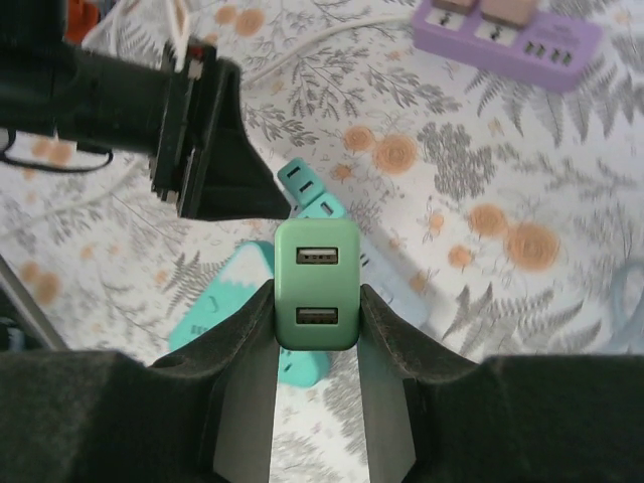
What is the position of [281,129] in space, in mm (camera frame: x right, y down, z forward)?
(-46, -120, 429)

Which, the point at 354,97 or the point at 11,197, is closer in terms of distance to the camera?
the point at 354,97

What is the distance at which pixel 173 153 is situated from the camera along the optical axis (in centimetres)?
24.3

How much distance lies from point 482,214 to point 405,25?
0.730 ft

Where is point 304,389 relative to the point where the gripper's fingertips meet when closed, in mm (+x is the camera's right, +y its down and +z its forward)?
(-16, 115, 203)

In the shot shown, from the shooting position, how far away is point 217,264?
0.411 m

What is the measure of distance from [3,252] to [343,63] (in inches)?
19.50

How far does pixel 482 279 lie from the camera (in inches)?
13.05

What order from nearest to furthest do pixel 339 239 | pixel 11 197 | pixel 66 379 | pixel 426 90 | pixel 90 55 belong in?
1. pixel 66 379
2. pixel 339 239
3. pixel 90 55
4. pixel 426 90
5. pixel 11 197

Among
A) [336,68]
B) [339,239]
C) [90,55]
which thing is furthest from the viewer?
[336,68]

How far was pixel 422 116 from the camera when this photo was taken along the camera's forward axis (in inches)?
15.11

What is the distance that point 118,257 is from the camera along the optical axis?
1.489ft

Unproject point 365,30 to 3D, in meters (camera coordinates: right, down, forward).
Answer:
(0.045, -0.228, 0.428)

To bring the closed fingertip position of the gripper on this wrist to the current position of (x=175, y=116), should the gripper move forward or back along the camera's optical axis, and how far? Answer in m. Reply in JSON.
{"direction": "forward", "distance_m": 0.083}

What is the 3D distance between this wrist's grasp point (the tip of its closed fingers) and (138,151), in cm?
17.4

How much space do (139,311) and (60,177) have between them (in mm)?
233

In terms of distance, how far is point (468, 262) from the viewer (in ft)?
1.110

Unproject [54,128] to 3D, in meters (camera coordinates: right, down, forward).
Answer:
(-0.155, -0.064, 0.225)

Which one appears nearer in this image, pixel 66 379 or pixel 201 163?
pixel 66 379

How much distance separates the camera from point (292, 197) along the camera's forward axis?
337mm

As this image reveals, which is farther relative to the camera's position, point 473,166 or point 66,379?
point 473,166

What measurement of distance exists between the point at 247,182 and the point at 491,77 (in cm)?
25.9

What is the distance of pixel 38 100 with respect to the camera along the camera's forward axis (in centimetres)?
21.1

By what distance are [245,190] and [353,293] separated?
0.184 meters

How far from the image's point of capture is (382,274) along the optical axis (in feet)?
1.081

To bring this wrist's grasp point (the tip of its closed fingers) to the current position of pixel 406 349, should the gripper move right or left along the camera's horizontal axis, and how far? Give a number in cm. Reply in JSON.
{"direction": "right", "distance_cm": 1.9}

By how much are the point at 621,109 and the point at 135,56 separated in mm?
560
